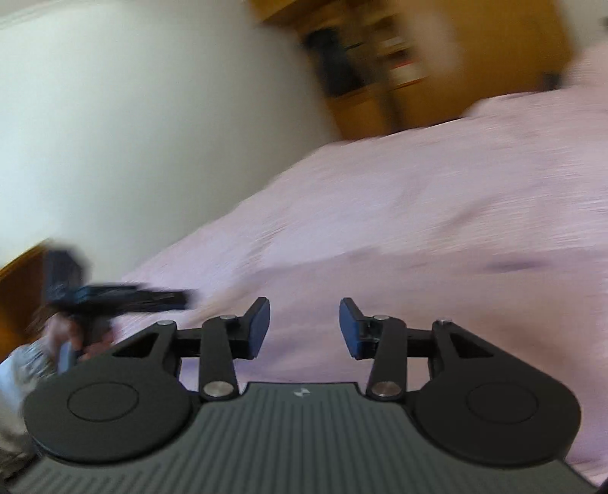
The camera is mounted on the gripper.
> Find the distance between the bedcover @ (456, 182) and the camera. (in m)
0.609
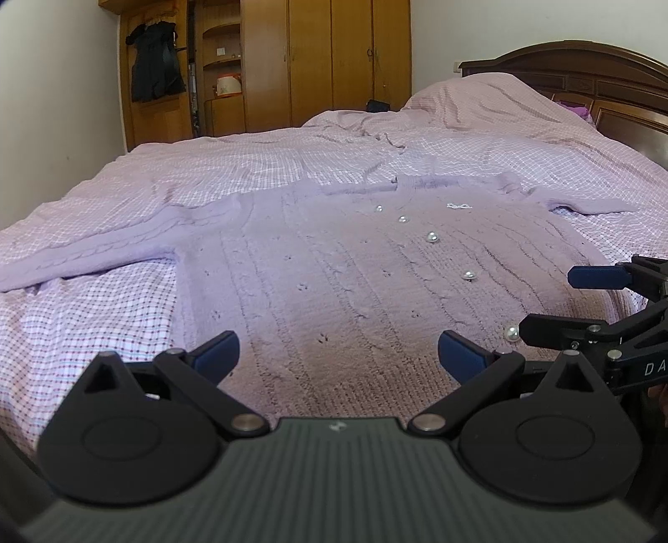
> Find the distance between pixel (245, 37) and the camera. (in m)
2.282
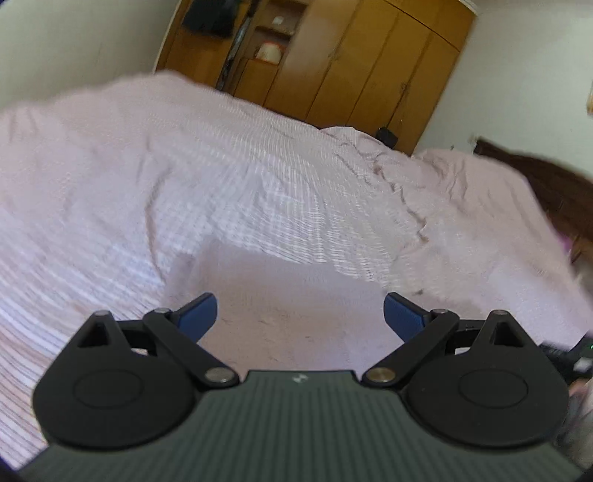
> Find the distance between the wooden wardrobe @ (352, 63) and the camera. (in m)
2.431
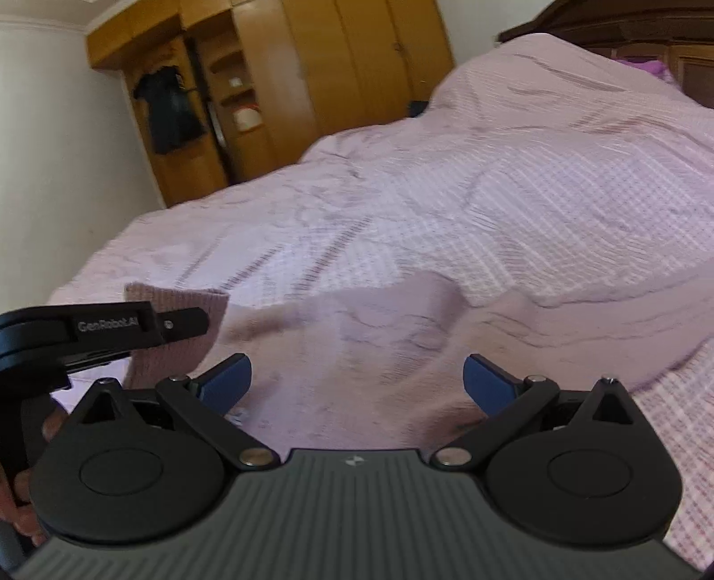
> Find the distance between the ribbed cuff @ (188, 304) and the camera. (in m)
0.228
